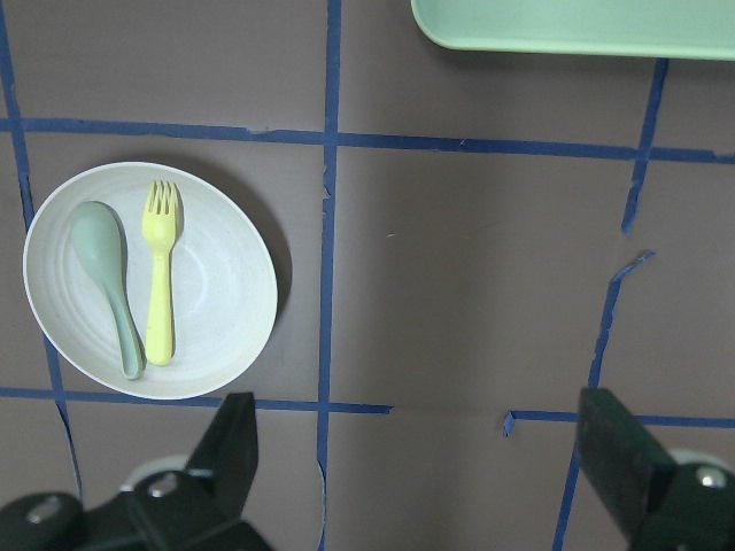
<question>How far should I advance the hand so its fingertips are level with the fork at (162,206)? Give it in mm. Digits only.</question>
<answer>265</answer>
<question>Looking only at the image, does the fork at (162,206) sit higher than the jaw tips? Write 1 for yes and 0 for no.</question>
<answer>1</answer>
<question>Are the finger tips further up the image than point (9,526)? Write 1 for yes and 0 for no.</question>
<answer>1</answer>
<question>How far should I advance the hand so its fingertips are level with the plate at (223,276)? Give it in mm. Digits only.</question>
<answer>284</answer>
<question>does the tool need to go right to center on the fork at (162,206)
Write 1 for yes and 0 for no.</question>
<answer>0</answer>
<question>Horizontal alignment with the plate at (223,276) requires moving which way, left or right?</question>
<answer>left</answer>
